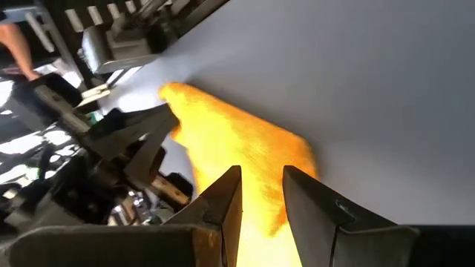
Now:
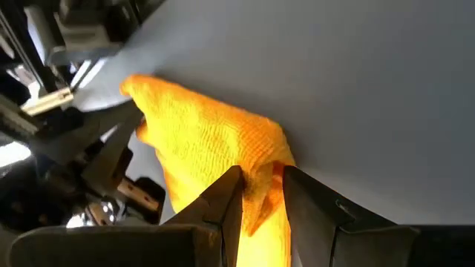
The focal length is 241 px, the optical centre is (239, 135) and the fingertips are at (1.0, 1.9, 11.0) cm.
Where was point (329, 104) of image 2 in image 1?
[351, 124]
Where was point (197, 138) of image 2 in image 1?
[225, 143]
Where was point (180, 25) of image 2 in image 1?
[216, 43]
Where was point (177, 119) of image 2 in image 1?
[208, 125]
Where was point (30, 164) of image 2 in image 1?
[81, 157]
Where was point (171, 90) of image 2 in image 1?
[204, 99]
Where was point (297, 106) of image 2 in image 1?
[321, 122]
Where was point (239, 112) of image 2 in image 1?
[266, 125]
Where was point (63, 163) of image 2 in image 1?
[109, 159]
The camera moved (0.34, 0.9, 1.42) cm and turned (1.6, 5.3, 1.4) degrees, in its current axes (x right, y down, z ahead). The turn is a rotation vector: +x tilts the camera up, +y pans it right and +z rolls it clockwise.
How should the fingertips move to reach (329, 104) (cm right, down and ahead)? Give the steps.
Match in image 1: (351, 124)
Lens distortion: small
Corrected for the turn = (351, 124) rotated by (-1.6, -5.3, -1.4) degrees = (325, 129)
Parallax in y = 129 - 104 = 25 px
Pixels from centre = 129 - 135 = -6 px
Depth = (focal length · move down - pixels from centre · move ahead) / parallax = (241 · 0.9 - (-6) · 1.42) / 25 = (216.9 - (-8.52)) / 25 = 225.42 / 25 = 9.0 cm
Right of the camera = (x - centre x) · depth / focal length = (329 - 239) · 9.0 / 241 = 3.4 cm
Down from the camera = (y - centre y) · depth / focal length = (104 - 135) · 9.0 / 241 = -1.2 cm
From the fingertips = (right, down, depth) - fingertips = (3.4, -1.2, 9.0) - (1.0, 1.9, 11.0) = (2.4, -3.1, -2.0) cm
Between the fingers? no
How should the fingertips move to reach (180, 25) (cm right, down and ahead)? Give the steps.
Match in image 1: (216, 43)
Lens distortion: small
Corrected for the turn = (216, 43) rotated by (-1.6, -5.3, -1.4) degrees = (191, 50)
Parallax in y = 50 - 25 = 25 px
Pixels from centre = 50 - 135 = -85 px
Depth = (focal length · move down - pixels from centre · move ahead) / parallax = (241 · 0.9 - (-85) · 1.42) / 25 = (216.9 - (-120.7)) / 25 = 337.6 / 25 = 13.5 cm
Right of the camera = (x - centre x) · depth / focal length = (180 - 239) · 13.5 / 241 = -3.3 cm
Down from the camera = (y - centre y) · depth / focal length = (25 - 135) · 13.5 / 241 = -6.2 cm
From the fingertips = (right, down, depth) - fingertips = (-3.3, -6.2, 13.5) - (1.0, 1.9, 11.0) = (-4.3, -8.1, 2.5) cm
Between the fingers? no
